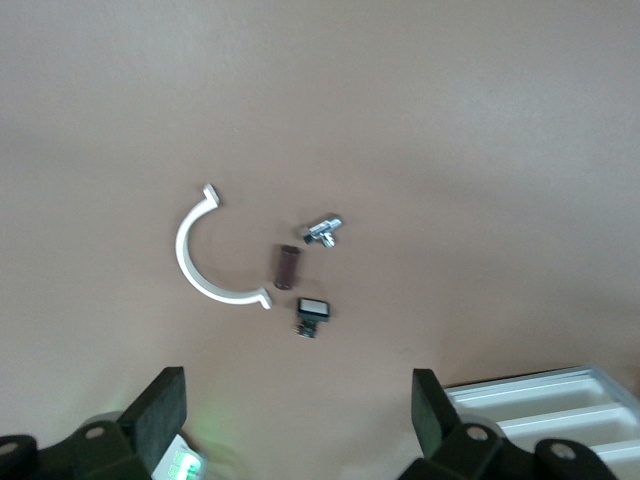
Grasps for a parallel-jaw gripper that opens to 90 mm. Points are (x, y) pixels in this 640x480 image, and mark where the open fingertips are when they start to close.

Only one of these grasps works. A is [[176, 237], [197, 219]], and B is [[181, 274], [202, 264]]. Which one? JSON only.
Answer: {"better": "B", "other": "finger_hits_object"}

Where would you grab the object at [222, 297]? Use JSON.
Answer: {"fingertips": [[181, 272], [200, 264]]}

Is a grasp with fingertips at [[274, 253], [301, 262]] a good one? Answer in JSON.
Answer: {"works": true}

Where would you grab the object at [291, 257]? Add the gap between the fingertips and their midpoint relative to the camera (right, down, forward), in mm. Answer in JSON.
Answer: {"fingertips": [[271, 264], [302, 269]], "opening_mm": 46, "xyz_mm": [-54, 34, 580]}

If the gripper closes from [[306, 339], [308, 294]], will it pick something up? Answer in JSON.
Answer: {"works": true}

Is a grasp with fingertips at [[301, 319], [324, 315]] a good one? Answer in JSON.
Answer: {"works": false, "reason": "too_narrow"}

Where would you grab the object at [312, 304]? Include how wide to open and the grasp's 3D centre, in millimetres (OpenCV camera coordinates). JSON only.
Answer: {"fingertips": [[291, 317], [333, 318]], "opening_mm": 66, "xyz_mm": [-16, 116, 612]}

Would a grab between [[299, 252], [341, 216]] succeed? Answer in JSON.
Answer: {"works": false, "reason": "blocked"}

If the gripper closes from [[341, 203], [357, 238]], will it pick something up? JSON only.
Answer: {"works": false, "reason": "misses"}

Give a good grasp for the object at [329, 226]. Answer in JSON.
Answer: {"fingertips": [[315, 216], [332, 250]]}

